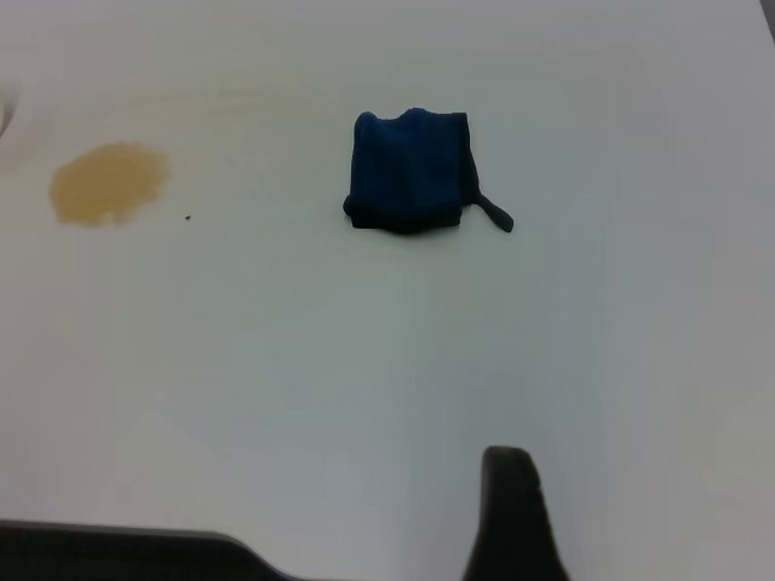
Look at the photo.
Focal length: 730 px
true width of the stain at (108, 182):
3.8 in
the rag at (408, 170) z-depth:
23.0 in
